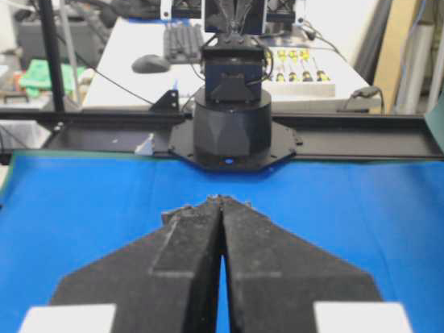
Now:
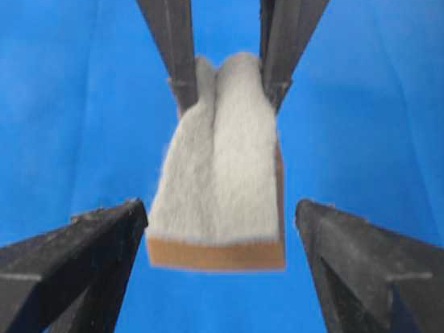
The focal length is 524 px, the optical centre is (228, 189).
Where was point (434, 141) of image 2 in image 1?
[411, 290]
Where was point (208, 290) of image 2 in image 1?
out of view
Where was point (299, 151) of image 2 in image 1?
hidden
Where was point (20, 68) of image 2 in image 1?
[91, 237]
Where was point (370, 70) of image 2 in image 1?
[357, 241]
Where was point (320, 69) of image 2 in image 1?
[318, 240]
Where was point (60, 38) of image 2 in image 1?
[121, 218]
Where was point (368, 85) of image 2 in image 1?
[356, 251]
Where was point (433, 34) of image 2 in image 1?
[406, 218]
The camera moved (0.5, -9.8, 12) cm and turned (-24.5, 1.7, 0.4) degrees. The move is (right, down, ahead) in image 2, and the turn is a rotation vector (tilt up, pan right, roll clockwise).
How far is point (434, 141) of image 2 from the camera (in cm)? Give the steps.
Same point in image 1: (411, 290)
Lens distortion: small
Corrected for the turn = (411, 290) rotated by (24.5, -1.7, -0.4) degrees = (395, 61)
Disparity in y = 61 - 141 = -80 px
Pixels from centre = 61 - 189 = -128 px
Depth = (focal length · move down - pixels from centre · move ahead) / disparity = (524 · (-9.8) - (-128) · 12) / (-80) = (-5135.2 - (-1536)) / (-80) = -3599.2 / (-80) = 45.0 cm
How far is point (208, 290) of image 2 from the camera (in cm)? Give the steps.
Same point in image 1: out of view, so can't triangulate
Depth by eye ≈ 36.1 cm
